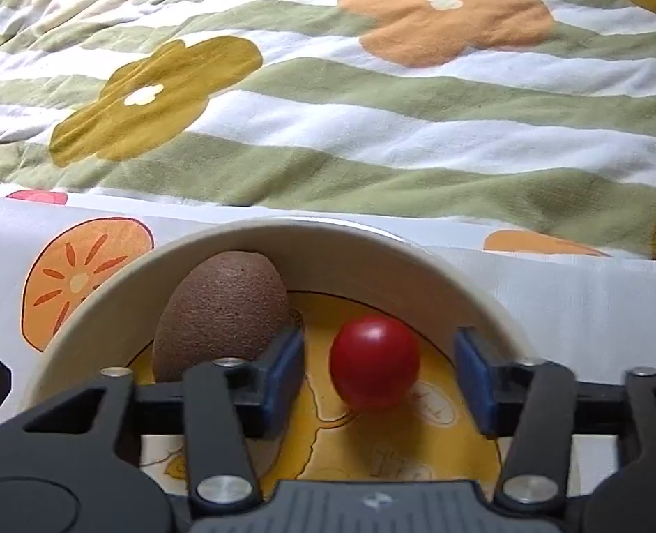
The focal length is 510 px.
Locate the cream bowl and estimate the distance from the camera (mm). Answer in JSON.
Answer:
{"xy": [104, 317], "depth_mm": 197}

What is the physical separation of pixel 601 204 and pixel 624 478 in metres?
0.41

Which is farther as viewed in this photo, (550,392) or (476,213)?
(476,213)

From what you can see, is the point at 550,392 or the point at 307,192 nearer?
the point at 550,392

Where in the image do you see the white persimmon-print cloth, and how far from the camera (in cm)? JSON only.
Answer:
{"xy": [647, 303], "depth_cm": 18.7}

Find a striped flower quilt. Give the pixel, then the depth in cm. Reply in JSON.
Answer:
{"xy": [369, 66], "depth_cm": 56.1}

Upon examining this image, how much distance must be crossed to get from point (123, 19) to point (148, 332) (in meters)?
0.77

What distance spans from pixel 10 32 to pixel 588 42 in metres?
1.05

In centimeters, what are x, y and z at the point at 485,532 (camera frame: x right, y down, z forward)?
(1.7, 3.1, 5.2)

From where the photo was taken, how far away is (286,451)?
18.0 cm

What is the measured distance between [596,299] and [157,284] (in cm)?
17.9

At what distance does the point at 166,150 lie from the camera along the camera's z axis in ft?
1.71

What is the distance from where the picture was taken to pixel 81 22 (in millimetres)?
787

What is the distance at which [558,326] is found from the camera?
0.19 metres

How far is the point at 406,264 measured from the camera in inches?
7.23

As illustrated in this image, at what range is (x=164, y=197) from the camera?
0.50 m

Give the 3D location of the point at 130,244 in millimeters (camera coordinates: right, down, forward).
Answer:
(-102, -10, 254)

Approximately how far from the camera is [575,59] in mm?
518

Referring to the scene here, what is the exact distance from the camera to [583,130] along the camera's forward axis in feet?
1.49

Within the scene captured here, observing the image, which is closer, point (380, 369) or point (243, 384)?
point (243, 384)
